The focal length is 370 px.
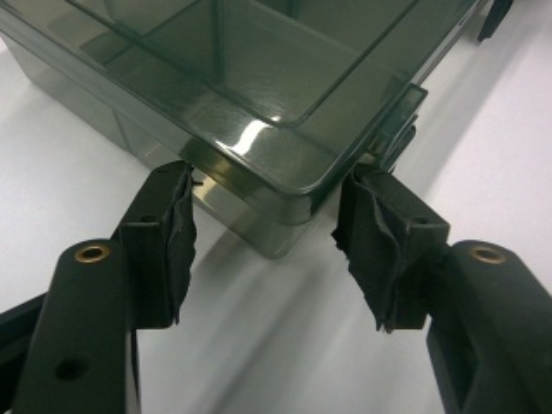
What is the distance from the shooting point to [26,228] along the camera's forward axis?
11.2 centimetres

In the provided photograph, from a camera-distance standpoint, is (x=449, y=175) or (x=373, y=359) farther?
(x=449, y=175)

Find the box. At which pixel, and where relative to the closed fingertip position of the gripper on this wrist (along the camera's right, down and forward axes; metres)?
(257, 78), offset (-0.004, -0.036, -0.027)

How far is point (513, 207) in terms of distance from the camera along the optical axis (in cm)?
13.6

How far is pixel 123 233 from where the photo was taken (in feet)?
0.223

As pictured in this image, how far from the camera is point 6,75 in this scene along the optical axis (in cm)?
14.2

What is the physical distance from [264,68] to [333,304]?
6.9cm

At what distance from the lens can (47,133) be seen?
0.130m

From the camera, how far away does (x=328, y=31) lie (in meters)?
0.097

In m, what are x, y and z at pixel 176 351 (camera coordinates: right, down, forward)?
(-0.027, 0.040, 0.100)

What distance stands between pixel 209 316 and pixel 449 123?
11.8 cm

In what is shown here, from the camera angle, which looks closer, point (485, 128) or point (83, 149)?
point (83, 149)

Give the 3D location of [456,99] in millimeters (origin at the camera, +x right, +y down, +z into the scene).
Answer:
(73, -44, 160)

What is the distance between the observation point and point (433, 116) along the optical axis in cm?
15.4

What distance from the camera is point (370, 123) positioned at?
0.082 metres

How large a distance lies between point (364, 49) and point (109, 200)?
89 mm

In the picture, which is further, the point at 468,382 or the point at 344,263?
the point at 344,263

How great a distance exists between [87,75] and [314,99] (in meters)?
0.056
